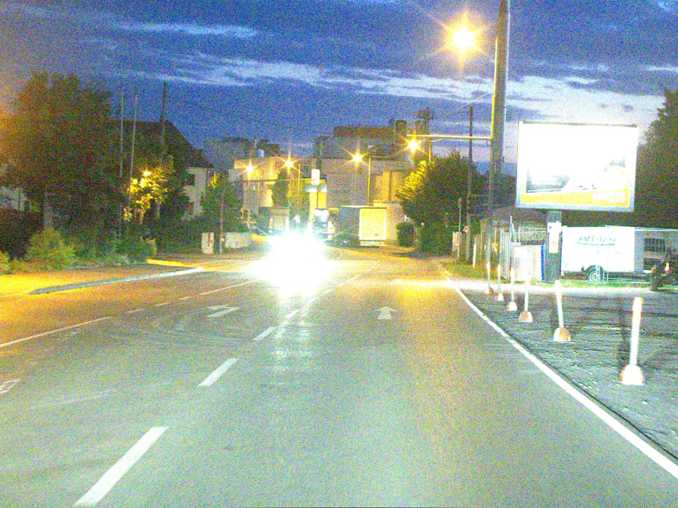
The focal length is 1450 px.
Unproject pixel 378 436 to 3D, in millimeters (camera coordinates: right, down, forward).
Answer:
(292, 1335, 10692)

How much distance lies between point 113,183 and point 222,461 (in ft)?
146

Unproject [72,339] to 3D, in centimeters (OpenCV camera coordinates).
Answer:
(-351, 112, 1914)

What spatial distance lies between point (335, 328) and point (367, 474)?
13.6m

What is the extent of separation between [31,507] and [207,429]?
10.0ft

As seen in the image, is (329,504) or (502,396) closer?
(329,504)

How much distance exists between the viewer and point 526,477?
355 inches

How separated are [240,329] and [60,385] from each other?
27.3 ft

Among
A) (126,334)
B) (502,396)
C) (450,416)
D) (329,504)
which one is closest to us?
(329,504)

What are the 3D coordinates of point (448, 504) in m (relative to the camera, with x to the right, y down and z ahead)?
(0.60, 1.37, 7.97)

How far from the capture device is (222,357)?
55.5 ft

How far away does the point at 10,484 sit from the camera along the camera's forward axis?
8511 millimetres

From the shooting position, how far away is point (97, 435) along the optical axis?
1057 centimetres

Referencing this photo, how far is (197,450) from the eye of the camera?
989cm

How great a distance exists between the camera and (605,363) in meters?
17.4

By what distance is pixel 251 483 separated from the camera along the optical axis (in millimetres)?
8716

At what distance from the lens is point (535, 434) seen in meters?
11.1

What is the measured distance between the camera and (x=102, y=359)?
16545 mm

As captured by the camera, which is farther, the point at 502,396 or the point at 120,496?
the point at 502,396

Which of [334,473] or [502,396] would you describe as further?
[502,396]

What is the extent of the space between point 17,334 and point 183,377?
6404 millimetres

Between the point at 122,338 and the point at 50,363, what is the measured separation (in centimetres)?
347

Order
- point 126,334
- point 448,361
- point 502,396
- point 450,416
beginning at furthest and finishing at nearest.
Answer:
1. point 126,334
2. point 448,361
3. point 502,396
4. point 450,416
